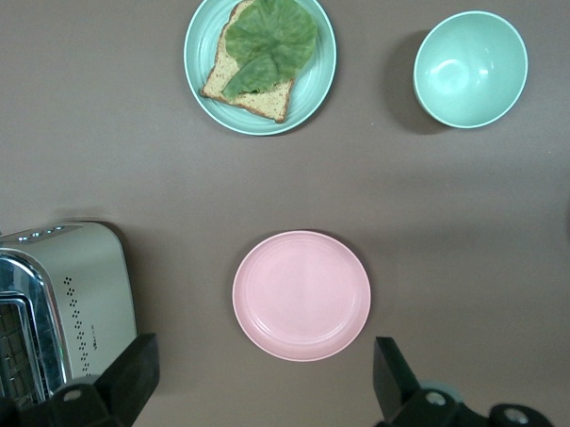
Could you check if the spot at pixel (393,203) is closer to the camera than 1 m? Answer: yes
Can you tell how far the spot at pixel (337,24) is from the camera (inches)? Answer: 19.2 in
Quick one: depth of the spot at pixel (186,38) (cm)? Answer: 48.0 cm
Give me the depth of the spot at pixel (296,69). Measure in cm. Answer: 47.2 cm
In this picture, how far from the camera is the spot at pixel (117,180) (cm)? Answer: 53.6 cm
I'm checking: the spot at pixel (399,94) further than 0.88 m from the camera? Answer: no
